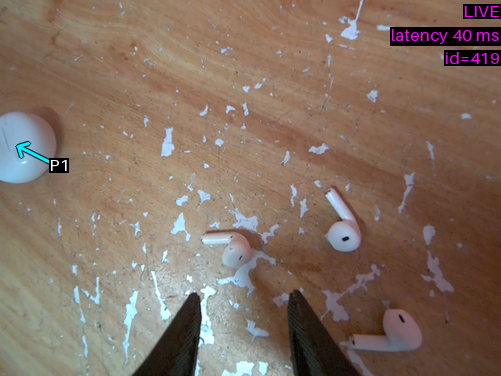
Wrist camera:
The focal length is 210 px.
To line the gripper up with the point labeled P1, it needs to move 15.5 centimeters left.
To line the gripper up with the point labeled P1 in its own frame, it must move 4.2 centimeters up.
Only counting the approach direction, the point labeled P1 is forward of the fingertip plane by 8.0 centimeters.
